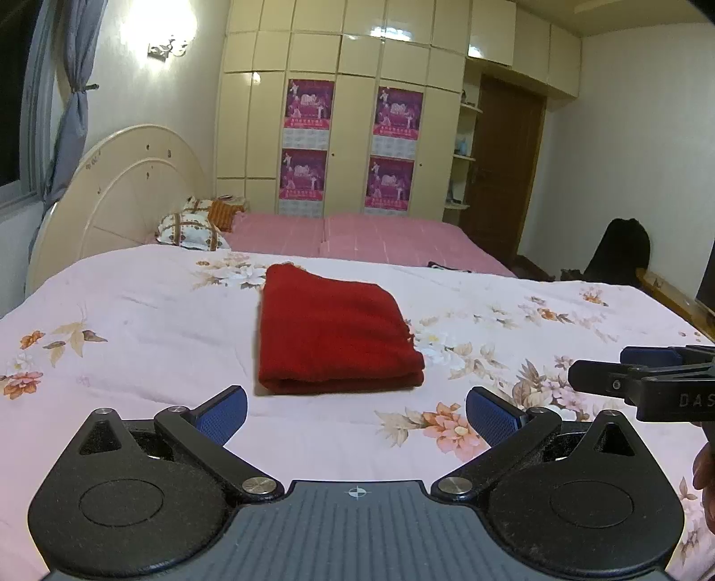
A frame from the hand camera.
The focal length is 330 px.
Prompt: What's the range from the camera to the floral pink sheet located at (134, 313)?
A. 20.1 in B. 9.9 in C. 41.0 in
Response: A. 20.1 in

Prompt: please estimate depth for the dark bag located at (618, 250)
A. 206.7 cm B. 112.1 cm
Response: A. 206.7 cm

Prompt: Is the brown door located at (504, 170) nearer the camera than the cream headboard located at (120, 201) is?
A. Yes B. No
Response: B. No

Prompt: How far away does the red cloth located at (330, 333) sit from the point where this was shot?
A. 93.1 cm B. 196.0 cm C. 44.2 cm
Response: C. 44.2 cm

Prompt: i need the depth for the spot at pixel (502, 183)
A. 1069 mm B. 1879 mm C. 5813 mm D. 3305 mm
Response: D. 3305 mm

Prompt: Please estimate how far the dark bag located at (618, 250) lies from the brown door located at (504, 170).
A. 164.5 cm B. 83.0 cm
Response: A. 164.5 cm

